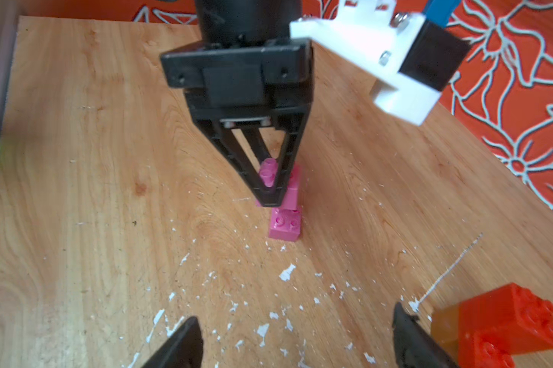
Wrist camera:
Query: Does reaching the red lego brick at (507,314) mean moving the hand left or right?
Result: Right.
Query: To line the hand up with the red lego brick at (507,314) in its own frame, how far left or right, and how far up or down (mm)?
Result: Right 155 mm / down 77 mm.
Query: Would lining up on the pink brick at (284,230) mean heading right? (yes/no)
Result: No.
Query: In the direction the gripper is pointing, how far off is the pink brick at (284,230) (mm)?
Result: 154 mm.
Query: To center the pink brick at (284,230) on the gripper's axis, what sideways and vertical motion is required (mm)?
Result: Left 16 mm / down 70 mm.
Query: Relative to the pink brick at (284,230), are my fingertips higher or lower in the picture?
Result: Lower.
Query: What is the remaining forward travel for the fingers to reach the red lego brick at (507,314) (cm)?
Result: 6.7 cm.
